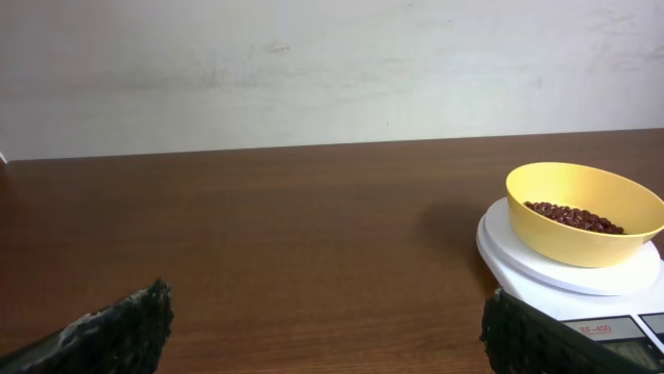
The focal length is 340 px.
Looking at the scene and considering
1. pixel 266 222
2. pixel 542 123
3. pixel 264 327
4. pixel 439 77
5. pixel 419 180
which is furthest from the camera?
pixel 542 123

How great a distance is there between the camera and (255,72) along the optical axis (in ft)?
1.835

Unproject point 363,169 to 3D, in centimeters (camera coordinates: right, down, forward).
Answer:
(4.9, -2.8, 53.6)

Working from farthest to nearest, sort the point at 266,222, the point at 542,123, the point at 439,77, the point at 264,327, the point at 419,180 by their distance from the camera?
the point at 542,123, the point at 439,77, the point at 419,180, the point at 266,222, the point at 264,327

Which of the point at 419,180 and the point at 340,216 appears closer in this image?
the point at 340,216

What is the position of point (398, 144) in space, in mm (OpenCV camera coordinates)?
(121, -78, 617)

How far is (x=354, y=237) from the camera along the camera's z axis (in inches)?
15.40

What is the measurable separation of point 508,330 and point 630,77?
0.744m

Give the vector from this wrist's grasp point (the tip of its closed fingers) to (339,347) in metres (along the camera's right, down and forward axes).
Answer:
(0.007, 0.095, 0.176)

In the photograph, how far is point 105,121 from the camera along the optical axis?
0.587 meters

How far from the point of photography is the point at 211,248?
1.256 ft

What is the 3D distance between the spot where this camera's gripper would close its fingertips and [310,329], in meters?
0.211

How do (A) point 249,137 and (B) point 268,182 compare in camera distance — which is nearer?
(B) point 268,182

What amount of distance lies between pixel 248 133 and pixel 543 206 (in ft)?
1.546

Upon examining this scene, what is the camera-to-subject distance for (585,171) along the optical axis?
0.337 meters

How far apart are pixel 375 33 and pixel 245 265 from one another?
40.9cm

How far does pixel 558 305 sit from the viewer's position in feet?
0.888

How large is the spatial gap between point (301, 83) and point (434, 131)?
0.853ft

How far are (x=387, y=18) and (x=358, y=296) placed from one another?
431 mm

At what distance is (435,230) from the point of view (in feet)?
1.305

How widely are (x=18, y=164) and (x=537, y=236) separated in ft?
2.641

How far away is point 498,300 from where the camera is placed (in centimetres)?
9.3

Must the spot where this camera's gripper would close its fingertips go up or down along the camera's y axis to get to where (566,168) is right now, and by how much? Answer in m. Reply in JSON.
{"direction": "up", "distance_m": 0.053}

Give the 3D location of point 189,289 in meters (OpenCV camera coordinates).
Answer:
(-0.141, 0.100, 0.331)

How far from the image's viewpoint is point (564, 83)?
596 mm

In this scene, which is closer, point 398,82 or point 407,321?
point 407,321

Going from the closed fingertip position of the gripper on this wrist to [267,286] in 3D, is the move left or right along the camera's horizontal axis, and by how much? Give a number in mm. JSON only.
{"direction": "left", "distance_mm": 63}
